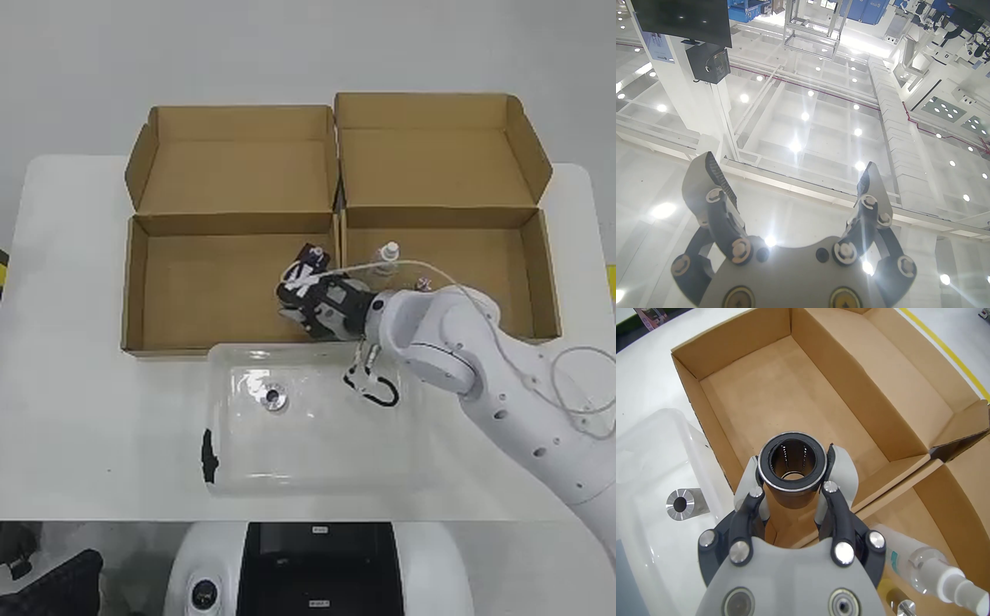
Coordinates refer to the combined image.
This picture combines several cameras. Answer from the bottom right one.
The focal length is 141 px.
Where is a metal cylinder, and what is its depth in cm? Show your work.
Position in the image: (681, 504)
Edge pixels: (681, 488), (690, 517)
Size in the image = √((690 − 681)² + (517 − 488)²) = 30 px
True size ≈ 3.6 cm
Depth = focal length × true size / size in the image = 141 × 3.6 / 30 = 16.9 cm
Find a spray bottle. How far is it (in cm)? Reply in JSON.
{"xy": [923, 565], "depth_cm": 9.6}
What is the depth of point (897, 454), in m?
0.187
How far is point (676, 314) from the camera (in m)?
0.540
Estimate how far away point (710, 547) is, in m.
0.064
